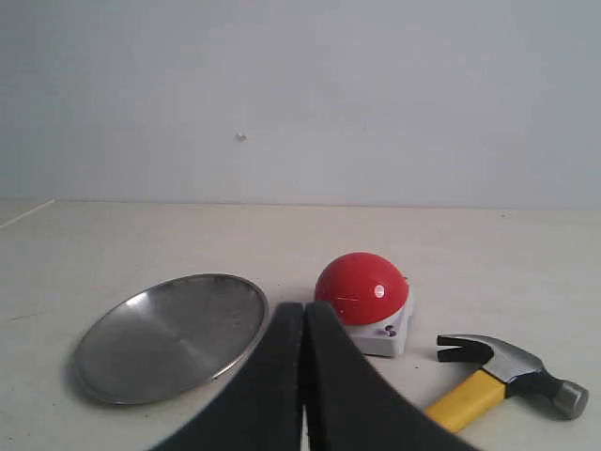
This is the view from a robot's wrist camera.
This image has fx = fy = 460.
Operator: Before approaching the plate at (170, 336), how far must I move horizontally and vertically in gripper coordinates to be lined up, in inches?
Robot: left: 5.2 in, down: 8.7 in
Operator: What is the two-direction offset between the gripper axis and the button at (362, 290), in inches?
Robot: right: 2.2 in, down: 5.4 in
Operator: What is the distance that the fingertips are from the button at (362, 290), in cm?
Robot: around 29.5 cm
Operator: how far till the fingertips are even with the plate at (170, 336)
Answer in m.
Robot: around 0.307 m
